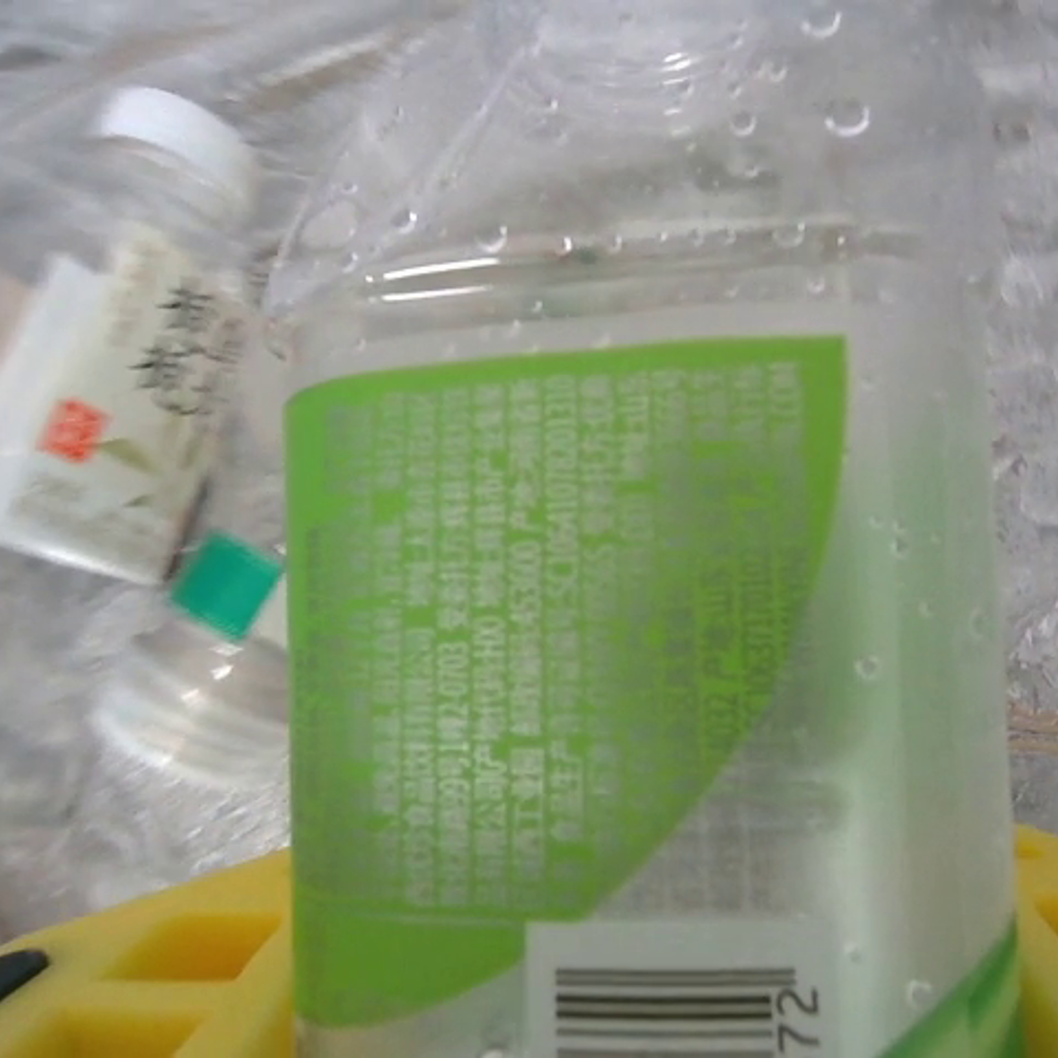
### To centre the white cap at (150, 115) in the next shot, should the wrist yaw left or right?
left

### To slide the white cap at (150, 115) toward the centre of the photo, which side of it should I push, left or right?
left

